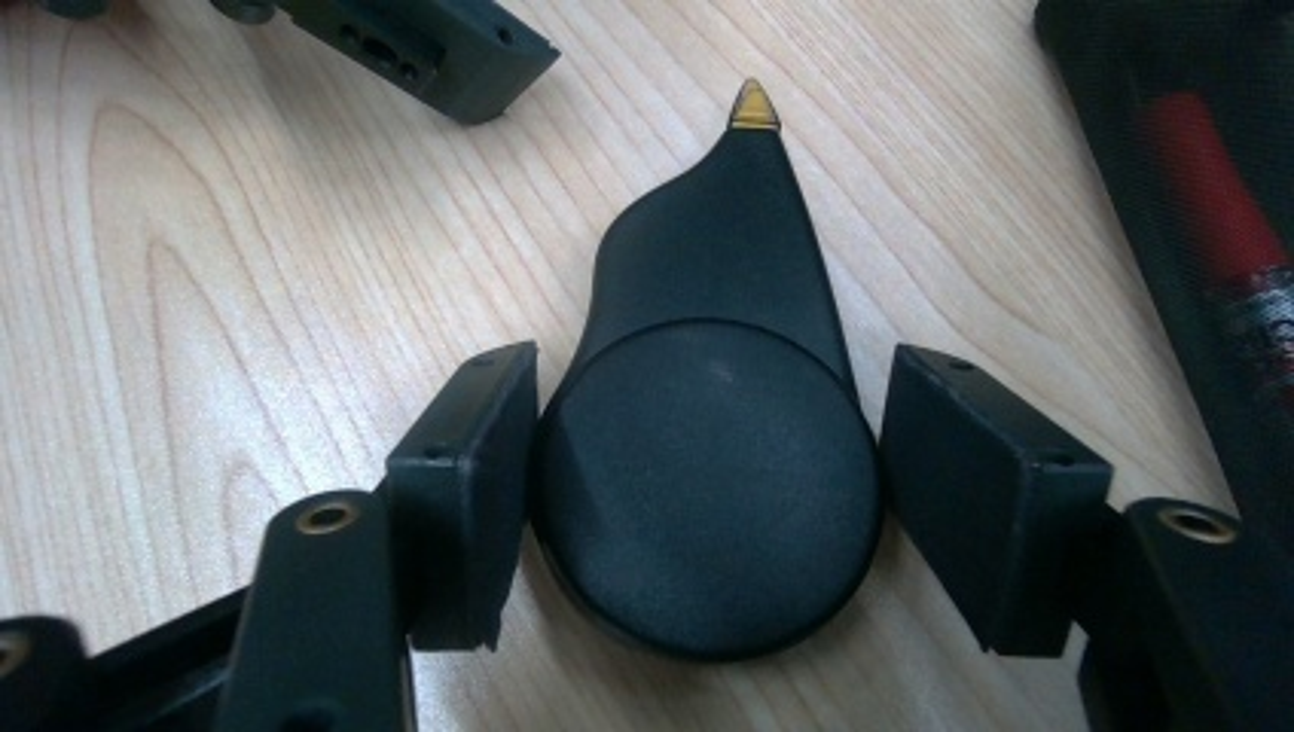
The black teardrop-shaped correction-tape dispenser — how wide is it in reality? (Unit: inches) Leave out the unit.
1.6
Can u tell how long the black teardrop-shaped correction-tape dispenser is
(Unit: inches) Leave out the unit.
2.4
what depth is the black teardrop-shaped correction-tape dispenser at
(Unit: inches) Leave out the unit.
3.0
